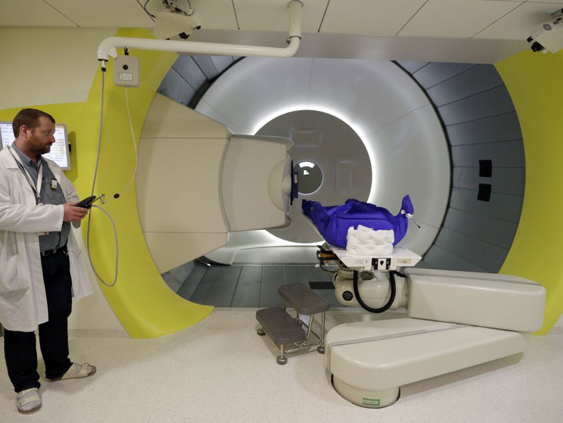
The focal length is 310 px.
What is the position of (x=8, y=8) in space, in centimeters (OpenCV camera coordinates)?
(-164, -121, 184)

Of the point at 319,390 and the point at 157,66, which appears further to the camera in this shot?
the point at 157,66

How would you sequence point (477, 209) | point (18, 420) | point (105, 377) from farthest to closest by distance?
point (477, 209) → point (105, 377) → point (18, 420)

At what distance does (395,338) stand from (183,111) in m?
2.19

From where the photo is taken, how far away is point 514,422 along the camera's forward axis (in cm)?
153

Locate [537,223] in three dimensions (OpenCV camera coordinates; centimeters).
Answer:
(213, 10, 256)

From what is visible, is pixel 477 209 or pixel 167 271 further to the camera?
pixel 477 209

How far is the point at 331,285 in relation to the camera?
3.39m

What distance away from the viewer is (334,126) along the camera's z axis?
374cm

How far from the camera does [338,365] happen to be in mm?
1628

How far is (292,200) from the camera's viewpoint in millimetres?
2959

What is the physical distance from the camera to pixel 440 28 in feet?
6.92

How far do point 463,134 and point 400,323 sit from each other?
2.63m

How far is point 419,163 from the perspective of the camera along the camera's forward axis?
3762 millimetres

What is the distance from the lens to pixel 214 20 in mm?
2020

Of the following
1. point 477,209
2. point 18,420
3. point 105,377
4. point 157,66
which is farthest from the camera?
point 477,209

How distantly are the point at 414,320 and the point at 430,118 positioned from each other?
2.72 m

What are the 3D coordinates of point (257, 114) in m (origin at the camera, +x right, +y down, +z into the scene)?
(-0.29, -1.13, 3.60)

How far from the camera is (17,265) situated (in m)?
1.50

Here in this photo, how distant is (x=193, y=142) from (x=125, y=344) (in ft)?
5.12

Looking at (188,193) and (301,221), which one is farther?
(301,221)

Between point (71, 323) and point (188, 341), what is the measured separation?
866mm

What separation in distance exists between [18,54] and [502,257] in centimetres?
434
